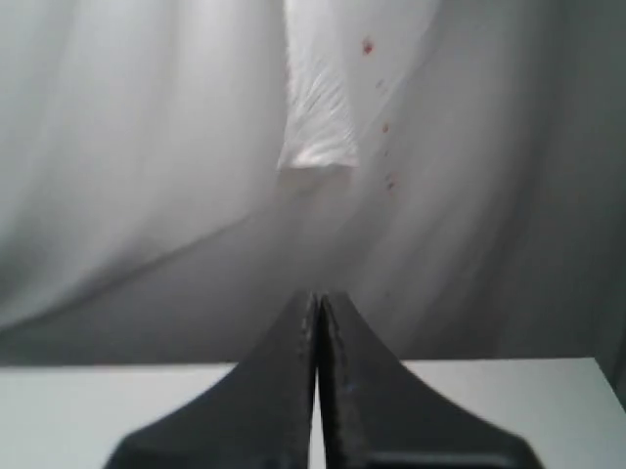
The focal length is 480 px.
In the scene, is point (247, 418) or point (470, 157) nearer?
point (247, 418)

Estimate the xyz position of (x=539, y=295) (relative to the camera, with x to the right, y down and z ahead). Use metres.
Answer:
(0.471, 0.171, 1.004)

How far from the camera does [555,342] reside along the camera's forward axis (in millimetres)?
1070

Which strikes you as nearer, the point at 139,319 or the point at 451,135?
the point at 451,135

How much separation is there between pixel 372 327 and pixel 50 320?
671mm

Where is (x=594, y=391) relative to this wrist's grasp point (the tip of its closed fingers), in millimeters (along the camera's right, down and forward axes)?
(344, 185, 475)

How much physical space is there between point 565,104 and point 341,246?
0.452m

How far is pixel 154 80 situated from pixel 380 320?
0.640m

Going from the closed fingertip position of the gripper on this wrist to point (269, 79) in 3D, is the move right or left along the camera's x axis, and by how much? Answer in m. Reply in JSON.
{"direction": "left", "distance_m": 0.066}

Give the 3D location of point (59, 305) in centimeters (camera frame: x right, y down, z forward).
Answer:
(-51.2, 18.8, 98.7)

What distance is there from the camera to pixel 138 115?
76.9 centimetres

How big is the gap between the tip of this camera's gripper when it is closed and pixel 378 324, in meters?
0.934

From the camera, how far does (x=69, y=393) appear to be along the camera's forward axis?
0.668 metres

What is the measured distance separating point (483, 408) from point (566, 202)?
0.478 metres

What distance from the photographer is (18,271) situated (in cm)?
94.6

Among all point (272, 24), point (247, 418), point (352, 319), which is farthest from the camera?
point (272, 24)

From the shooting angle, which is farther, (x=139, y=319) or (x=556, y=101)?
(x=139, y=319)

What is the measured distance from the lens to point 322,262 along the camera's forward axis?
0.940 metres

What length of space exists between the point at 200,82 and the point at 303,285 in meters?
0.441

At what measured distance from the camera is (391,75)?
0.758 m

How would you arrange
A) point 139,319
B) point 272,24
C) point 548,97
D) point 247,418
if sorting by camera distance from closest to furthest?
point 247,418
point 272,24
point 548,97
point 139,319

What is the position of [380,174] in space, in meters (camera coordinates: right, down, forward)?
(0.123, -0.068, 0.852)

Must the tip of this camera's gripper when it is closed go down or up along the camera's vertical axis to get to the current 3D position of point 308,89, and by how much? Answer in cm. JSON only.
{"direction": "up", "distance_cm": 21.6}

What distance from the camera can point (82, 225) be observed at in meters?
0.886

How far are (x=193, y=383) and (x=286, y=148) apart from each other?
368 millimetres

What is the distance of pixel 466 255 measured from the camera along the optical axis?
94.3 centimetres

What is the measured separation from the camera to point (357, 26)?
2.314 feet
